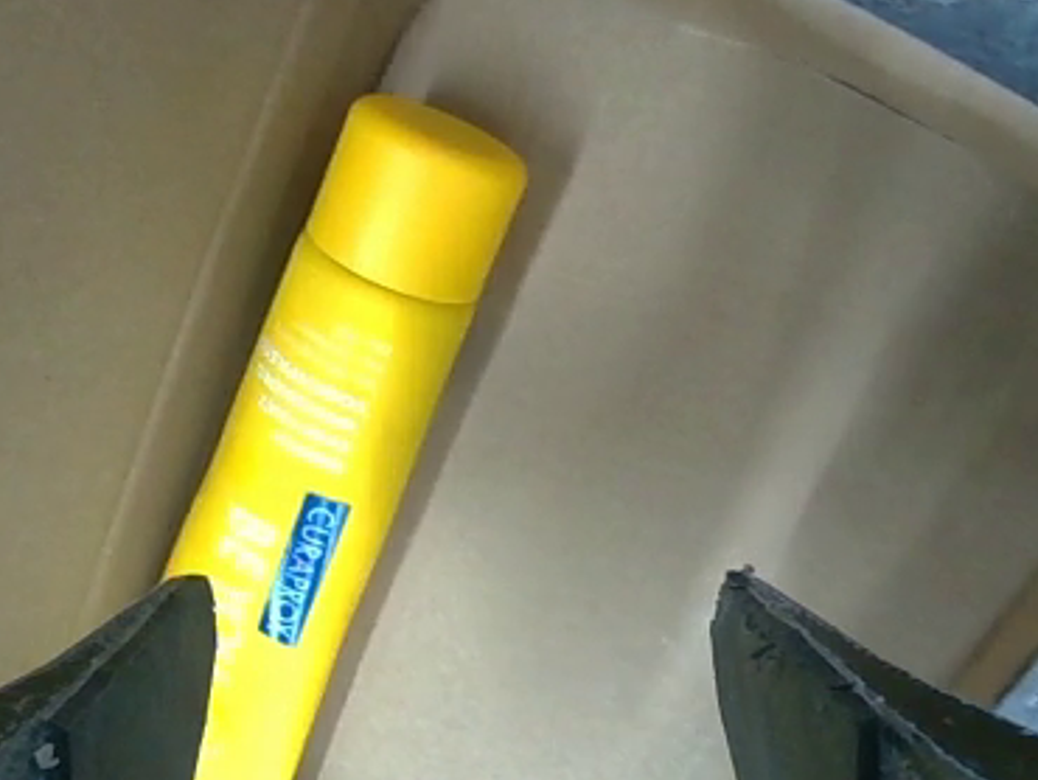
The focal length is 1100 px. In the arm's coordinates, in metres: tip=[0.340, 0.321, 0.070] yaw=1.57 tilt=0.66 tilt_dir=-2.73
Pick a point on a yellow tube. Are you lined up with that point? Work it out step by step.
Yellow tube: at (346, 427)
Spot straight below the gripper: (552, 489)
Gap right in the picture ≈ -0.030 m
Gap up in the picture ≈ 0.015 m
Picture right, in the arm's axes = (cos(yaw), sin(yaw)) = (cos(1.57), sin(1.57)) = (0.001, 1.000)
Picture up, in the arm's axes = (-sin(yaw), cos(yaw)) = (-1.000, 0.001)
Move = gap right * picture right + gap up * picture up = -0.030 * (0.001, 1.000) + 0.015 * (-1.000, 0.001) = (-0.015, -0.030) m
Target = tip + move = (0.340, 0.321) + (-0.015, -0.030) = (0.325, 0.291) m
Distance to move = sqrt((-0.015)^2 + (-0.030)^2) = 0.034 m
Lined up (within 0.02 m)? 0.034 >= 0.02, so no
